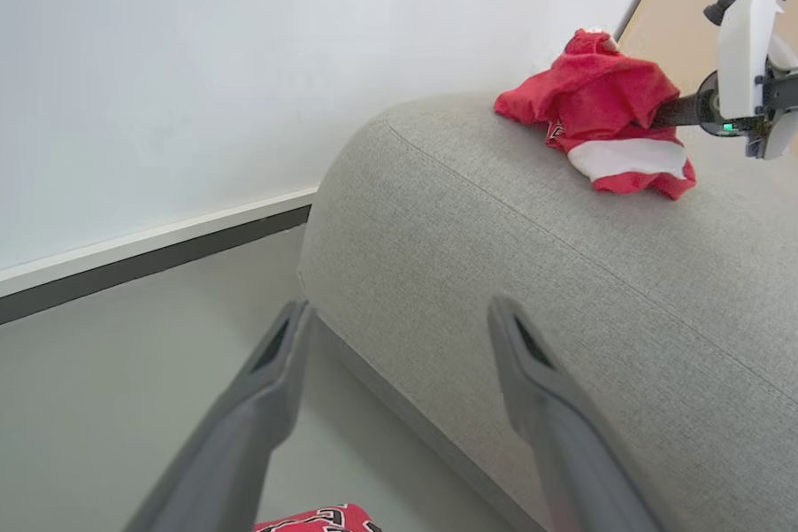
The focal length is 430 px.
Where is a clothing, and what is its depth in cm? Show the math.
Pixel: (596, 97)
Edges: (551, 68), (695, 182)
Size in the image = √((695 − 551)² + (182 − 68)²) = 184 px
Actual size ≈ 15.0 cm
Distance from the camera = focal length × actual size / size in the image = 430 × 15.0 / 184 = 35.1 cm
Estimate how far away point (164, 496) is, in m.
0.06
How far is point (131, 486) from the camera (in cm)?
40.2
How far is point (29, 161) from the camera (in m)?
0.41
